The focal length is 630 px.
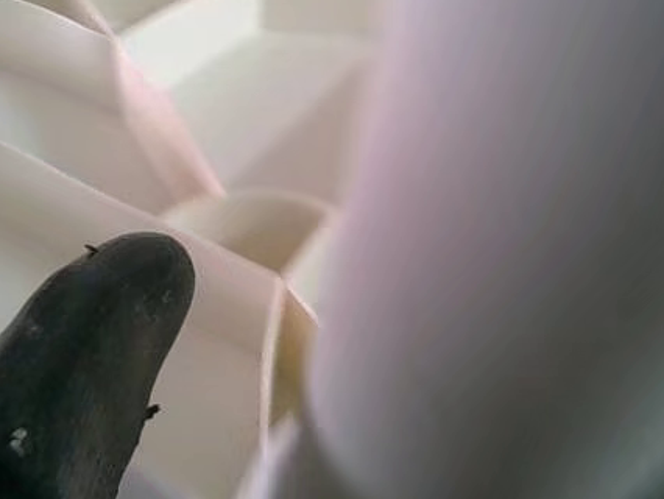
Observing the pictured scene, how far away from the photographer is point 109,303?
2.93 inches

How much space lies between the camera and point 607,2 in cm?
7.1

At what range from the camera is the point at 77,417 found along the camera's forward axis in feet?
0.210

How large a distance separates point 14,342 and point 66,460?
1.5 cm

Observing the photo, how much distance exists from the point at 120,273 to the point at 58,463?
0.026 metres

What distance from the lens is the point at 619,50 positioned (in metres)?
0.070

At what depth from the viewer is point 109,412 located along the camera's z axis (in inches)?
2.72

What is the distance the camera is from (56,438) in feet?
0.201

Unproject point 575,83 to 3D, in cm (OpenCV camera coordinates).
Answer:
(2.9, -2.0, 7.5)

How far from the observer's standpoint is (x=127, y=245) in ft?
0.300

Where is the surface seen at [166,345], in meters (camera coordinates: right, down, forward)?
(-0.023, 0.013, 0.086)

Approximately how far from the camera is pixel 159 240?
9.6 cm

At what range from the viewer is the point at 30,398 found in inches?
2.40

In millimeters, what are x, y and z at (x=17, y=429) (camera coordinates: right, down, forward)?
(-29, 17, 59)
